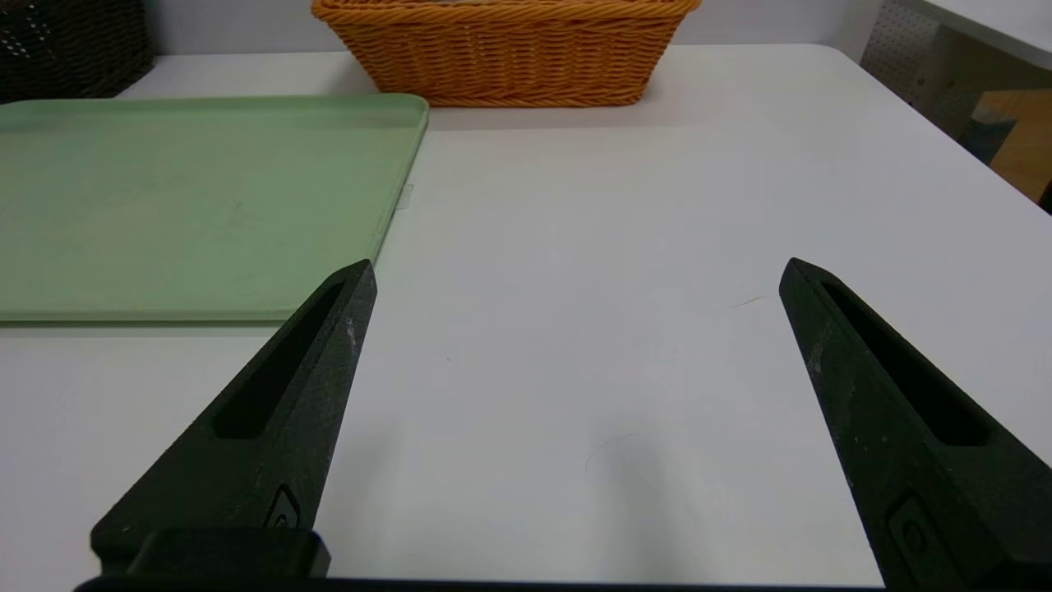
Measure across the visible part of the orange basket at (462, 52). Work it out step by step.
True size ≈ 24.4 cm
Edges: (352, 53), (662, 53)
Size in the image = 662 - 352 = 310 px
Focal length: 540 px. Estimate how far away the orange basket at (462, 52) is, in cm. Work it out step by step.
Depth = focal length * true size / size in the image = 540 * 24.4 / 310 = 42.5 cm
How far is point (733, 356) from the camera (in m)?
0.243
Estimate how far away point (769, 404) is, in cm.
22.3
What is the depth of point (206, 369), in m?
0.247
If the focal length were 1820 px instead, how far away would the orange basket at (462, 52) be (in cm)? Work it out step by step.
Depth = focal length * true size / size in the image = 1820 * 24.4 / 310 = 143.3 cm
